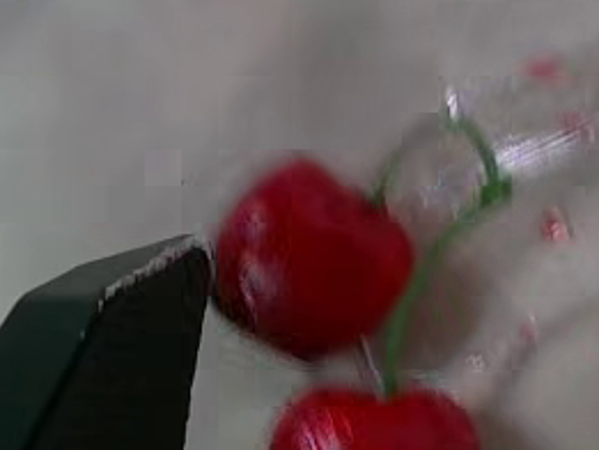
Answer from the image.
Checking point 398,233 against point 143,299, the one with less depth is point 143,299.
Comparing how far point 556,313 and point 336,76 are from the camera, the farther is point 336,76.
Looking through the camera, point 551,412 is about 14 centimetres away.
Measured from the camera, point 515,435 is 14 centimetres away.
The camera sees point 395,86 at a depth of 15 centimetres.
